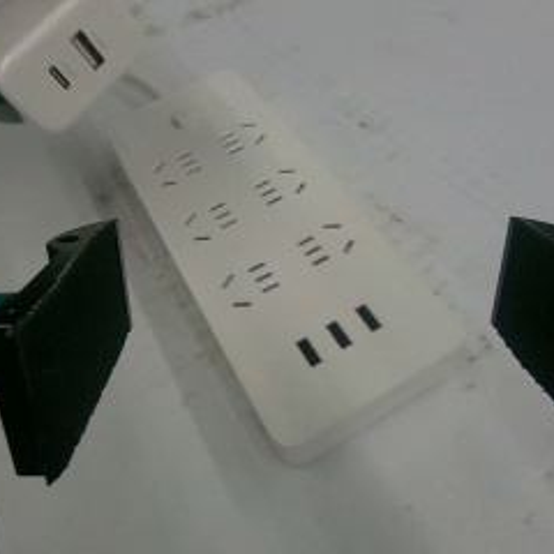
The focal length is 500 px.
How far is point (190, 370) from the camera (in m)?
0.23
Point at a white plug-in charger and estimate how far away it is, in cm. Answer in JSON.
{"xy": [49, 49], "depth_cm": 15.8}
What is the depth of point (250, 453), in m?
0.21
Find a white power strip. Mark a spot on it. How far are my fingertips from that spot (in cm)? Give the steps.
Where the fingertips would meet: pixel (311, 305), depth ≈ 11.2 cm
White power strip: pixel (335, 328), depth ≈ 20.1 cm
Forward = object depth − fingertip depth = 20.1 − 11.2 = 8.9 cm
Right of the fingertips ≈ 1.7 cm
Down from the fingertips ≈ 1.4 cm
Straight-line distance = √(forward² + right² + down²) = √(8.9² + 1.7² + 1.4²) = 9.2 cm
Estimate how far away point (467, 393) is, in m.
0.21
